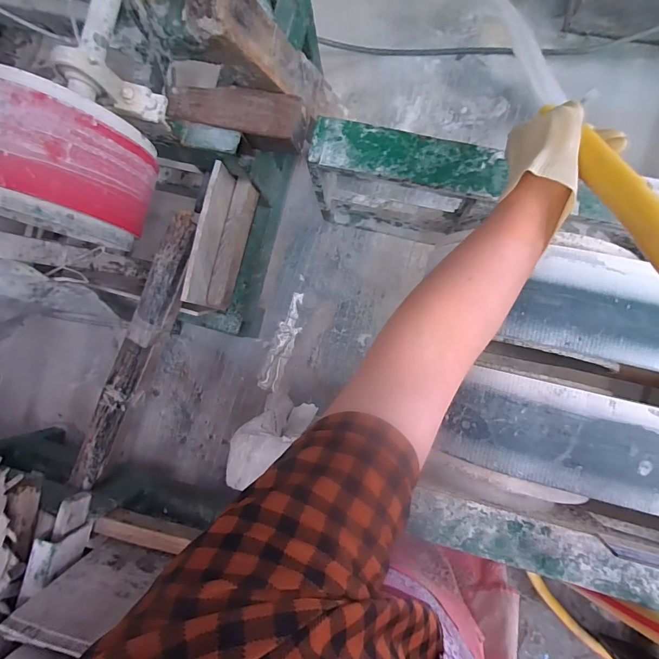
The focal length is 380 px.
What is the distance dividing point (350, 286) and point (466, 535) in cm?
89.3

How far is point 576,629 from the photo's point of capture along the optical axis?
1.081m

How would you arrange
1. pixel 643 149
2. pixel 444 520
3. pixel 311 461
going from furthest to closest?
pixel 643 149
pixel 444 520
pixel 311 461

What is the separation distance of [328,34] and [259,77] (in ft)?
2.485

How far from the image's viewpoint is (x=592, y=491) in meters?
0.418

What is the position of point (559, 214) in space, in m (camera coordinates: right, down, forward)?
(0.191, -0.096, 0.314)

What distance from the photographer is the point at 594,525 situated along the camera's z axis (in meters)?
0.471

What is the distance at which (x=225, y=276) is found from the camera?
0.911 meters

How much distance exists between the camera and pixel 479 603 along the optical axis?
1.950 feet

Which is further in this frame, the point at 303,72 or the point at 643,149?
the point at 643,149

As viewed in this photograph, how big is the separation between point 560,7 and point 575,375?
1.117 m

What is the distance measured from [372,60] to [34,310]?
1426 millimetres

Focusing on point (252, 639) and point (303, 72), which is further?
point (303, 72)

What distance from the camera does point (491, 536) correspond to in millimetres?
448

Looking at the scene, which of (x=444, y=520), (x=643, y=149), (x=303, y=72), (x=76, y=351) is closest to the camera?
(x=444, y=520)

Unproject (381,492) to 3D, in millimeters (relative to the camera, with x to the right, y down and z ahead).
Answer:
(26, 80, 185)

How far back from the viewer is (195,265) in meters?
0.819

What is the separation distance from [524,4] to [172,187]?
1238mm

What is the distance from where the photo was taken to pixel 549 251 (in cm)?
43.6

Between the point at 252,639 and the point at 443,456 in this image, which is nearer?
the point at 252,639

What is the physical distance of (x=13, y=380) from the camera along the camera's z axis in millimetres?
1369

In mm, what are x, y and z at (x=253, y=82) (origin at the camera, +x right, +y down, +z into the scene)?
(-149, -489, 746)

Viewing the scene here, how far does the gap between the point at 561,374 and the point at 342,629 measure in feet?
3.754
